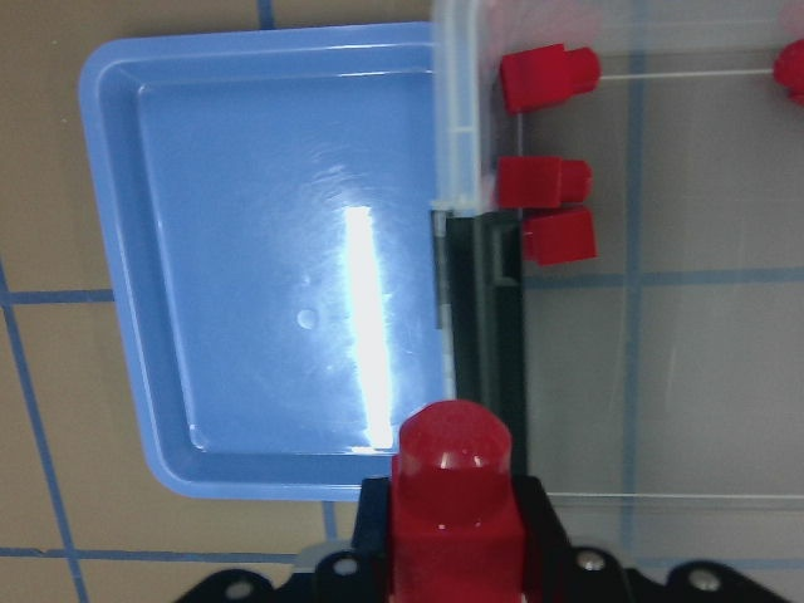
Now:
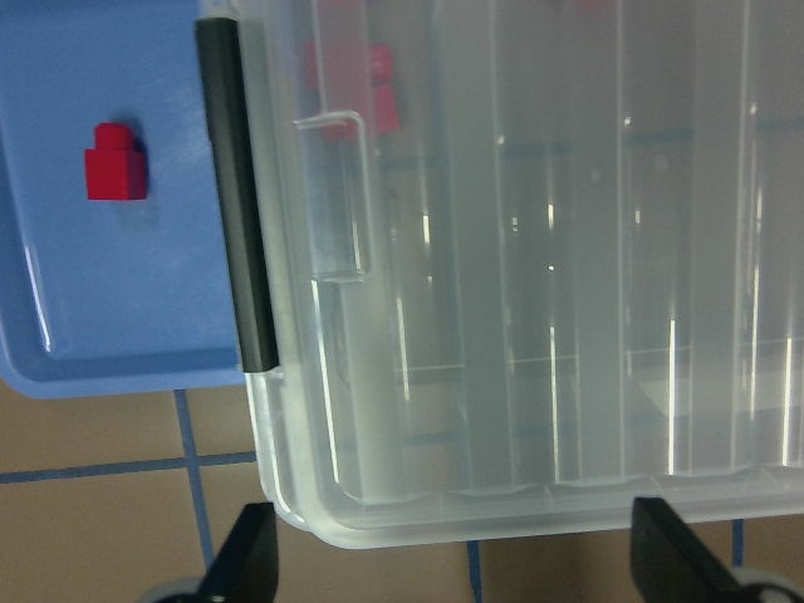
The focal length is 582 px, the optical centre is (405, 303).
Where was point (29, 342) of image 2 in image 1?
[177, 433]
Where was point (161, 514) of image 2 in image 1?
out of view
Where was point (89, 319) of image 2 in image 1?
[238, 414]
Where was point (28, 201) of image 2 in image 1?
[185, 293]
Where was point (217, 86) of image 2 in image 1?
[481, 294]
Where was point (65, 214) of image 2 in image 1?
[223, 308]
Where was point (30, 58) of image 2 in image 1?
[199, 148]
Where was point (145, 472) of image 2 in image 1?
[280, 564]
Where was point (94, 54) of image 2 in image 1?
[267, 148]
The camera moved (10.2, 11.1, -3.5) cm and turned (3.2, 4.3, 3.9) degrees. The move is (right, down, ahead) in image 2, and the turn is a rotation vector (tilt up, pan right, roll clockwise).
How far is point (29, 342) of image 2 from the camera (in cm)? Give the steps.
Same point in image 1: (177, 433)
Lens distortion: small
Without the rotation = (177, 433) rotated by (-3.2, -4.3, -3.9) degrees = (132, 490)
Shift in y = 490 - 342 = 148 px
Pixels from centre = 490 - 303 = 187 px
Depth = (focal length × move down - pixels from centre × move ahead) / shift = (582 × 11.1 - 187 × (-3.5)) / 148 = (6460.2 - (-654.5)) / 148 = 7114.7 / 148 = 48.1 cm
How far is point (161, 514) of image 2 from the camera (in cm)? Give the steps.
Same point in image 1: out of view, so can't triangulate
Estimated depth ≈ 52.4 cm
